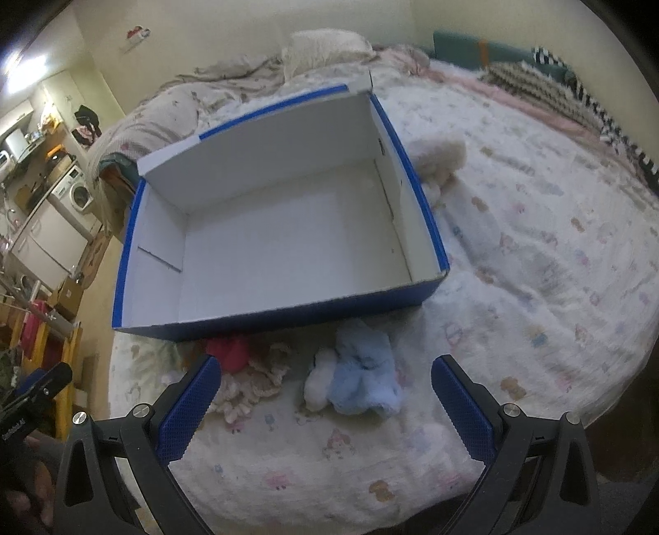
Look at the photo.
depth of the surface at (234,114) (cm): 80.6
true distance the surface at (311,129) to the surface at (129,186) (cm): 53.2
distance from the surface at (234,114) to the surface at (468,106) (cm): 85.2
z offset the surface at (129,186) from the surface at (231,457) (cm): 26.0
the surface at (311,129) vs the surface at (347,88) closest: surface at (311,129)
